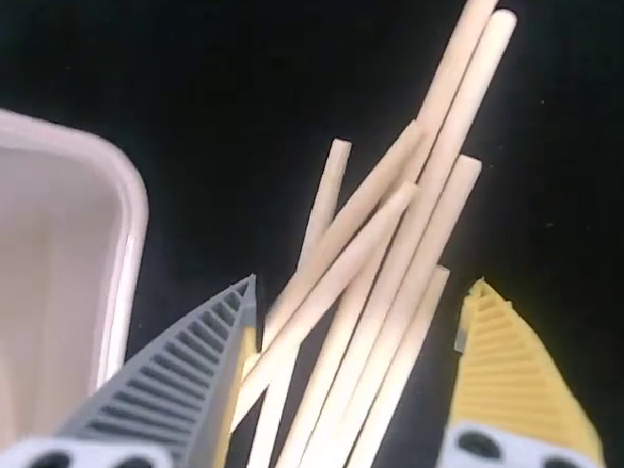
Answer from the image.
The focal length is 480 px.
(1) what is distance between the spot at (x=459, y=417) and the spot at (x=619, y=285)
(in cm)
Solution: It comes to 5.6 cm.
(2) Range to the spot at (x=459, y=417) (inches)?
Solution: It's 3.3 in away.
